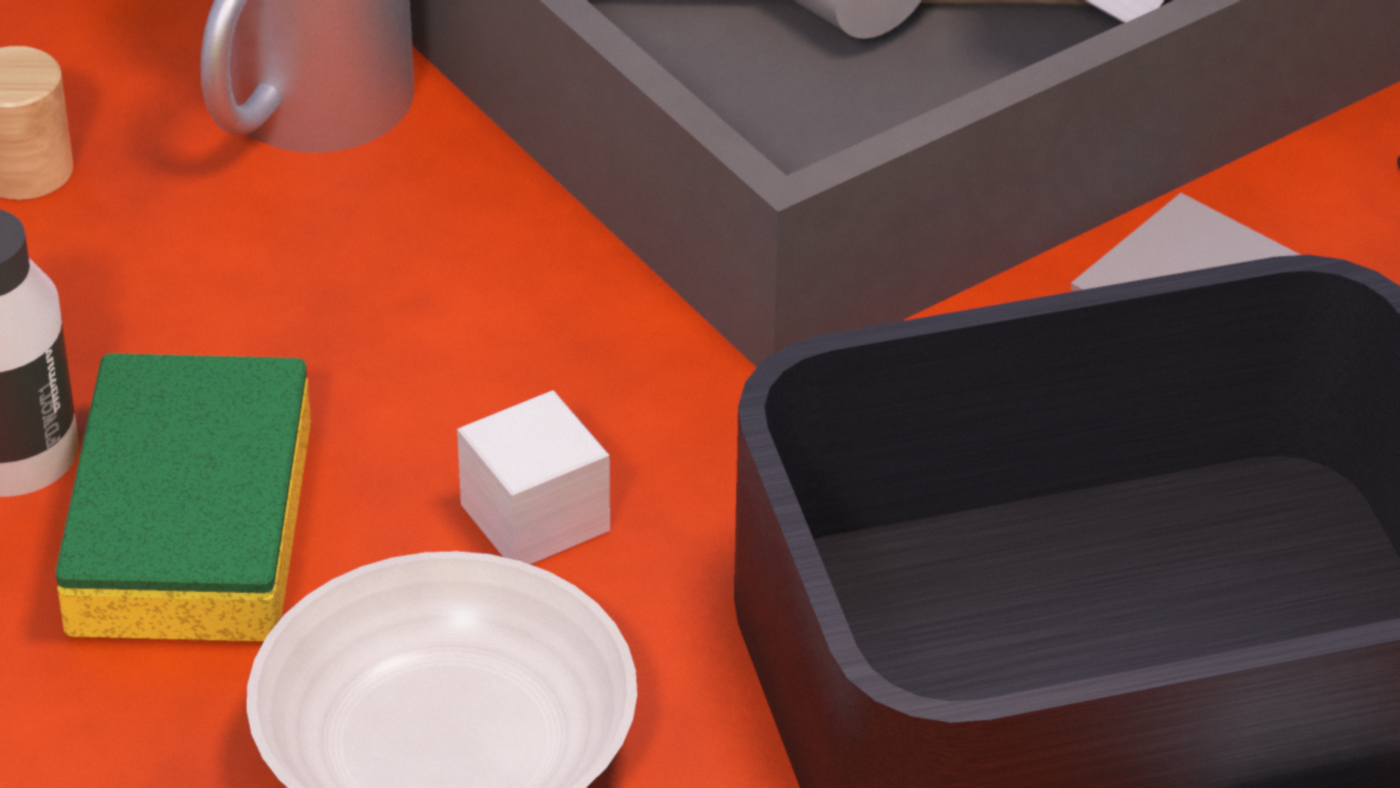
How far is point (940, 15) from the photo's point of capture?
141.6cm

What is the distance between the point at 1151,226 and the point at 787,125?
13.8 centimetres

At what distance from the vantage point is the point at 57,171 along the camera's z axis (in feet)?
4.383

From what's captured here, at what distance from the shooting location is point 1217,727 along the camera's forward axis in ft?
3.526

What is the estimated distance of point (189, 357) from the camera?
1.235 metres

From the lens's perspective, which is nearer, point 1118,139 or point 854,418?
point 854,418

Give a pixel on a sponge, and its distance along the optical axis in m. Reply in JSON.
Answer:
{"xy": [185, 498], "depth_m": 1.186}

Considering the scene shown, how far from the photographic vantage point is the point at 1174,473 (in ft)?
4.052

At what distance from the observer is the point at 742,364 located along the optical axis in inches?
50.26

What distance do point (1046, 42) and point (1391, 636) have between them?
39.5cm

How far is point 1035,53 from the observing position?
140.0cm

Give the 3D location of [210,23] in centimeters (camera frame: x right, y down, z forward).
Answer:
(-16.7, -12.7, 129.1)

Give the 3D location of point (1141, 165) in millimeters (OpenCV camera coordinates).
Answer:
(155, -80, 1326)

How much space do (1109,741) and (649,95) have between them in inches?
12.17

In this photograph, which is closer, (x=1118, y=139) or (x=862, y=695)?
(x=862, y=695)

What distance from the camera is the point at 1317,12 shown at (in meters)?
1.337

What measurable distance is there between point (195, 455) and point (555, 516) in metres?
0.116

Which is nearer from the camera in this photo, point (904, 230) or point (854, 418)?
point (854, 418)

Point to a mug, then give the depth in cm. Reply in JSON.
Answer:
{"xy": [308, 70], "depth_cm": 133.3}
